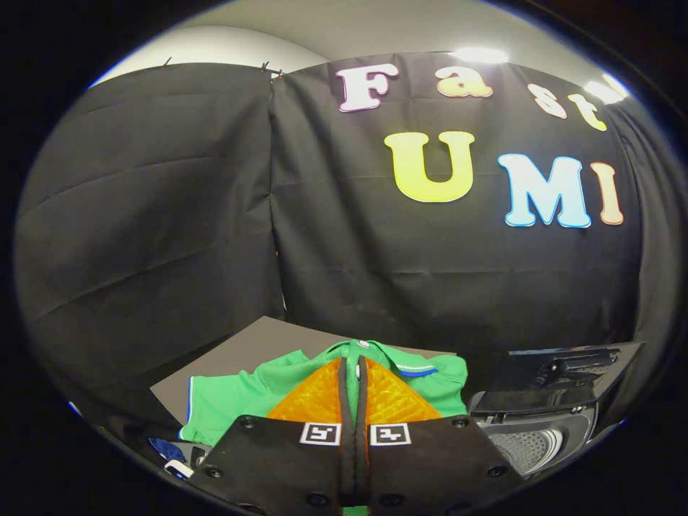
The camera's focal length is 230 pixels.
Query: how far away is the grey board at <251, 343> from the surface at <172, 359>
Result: 0.545 meters
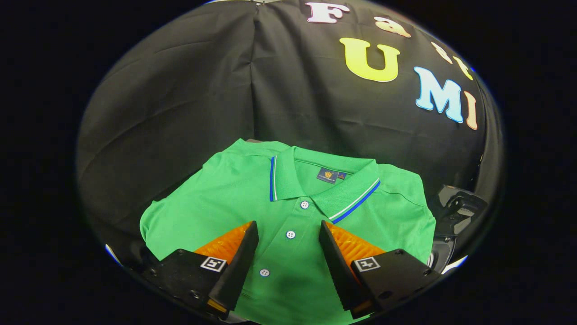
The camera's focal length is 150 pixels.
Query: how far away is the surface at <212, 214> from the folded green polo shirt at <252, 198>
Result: 0.055 meters
